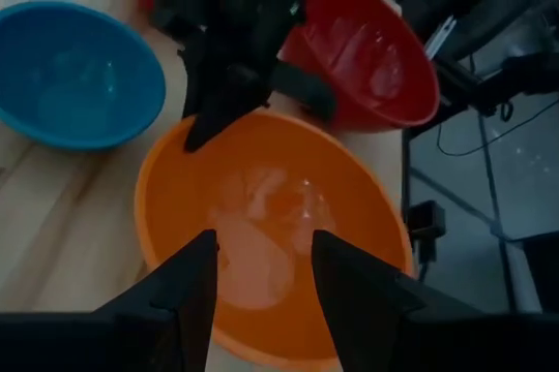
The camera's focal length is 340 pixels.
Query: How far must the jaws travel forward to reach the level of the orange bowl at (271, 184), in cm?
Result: 22.8cm
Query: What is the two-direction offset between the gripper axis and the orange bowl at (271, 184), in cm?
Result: 2.0cm right / 5.7cm down
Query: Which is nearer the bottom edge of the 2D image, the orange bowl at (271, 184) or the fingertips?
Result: the fingertips
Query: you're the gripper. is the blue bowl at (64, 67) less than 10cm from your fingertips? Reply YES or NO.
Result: NO
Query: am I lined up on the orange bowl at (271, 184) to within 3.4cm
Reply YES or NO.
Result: NO
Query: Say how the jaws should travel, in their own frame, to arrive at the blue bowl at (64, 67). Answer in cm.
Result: 18.8cm left / 5.7cm up / 25.8cm forward
